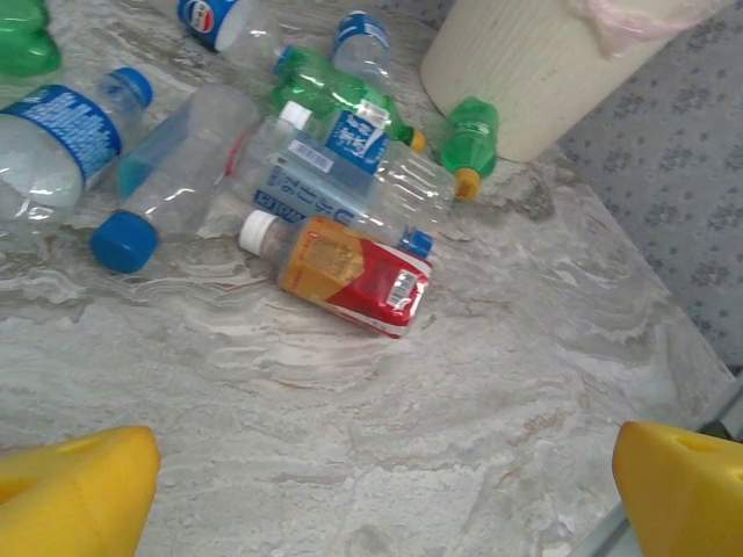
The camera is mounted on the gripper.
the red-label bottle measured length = 13.0 centimetres
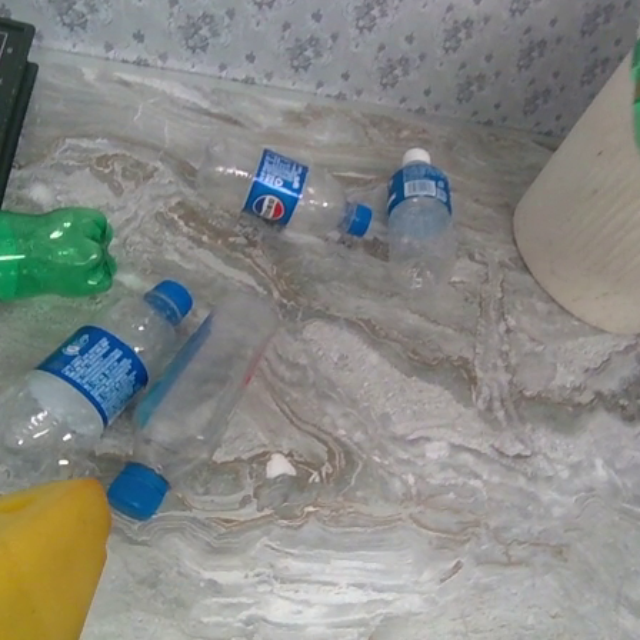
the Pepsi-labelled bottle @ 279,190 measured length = 15.4 centimetres
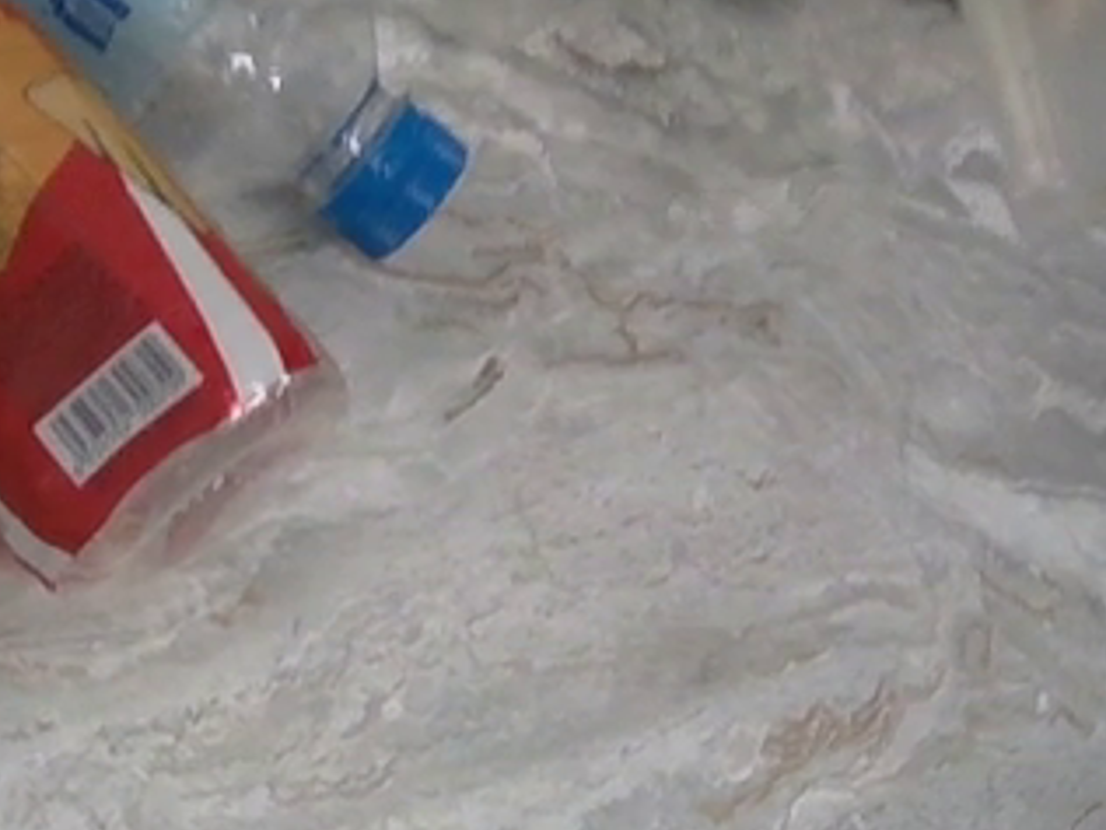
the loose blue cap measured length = 3.1 centimetres
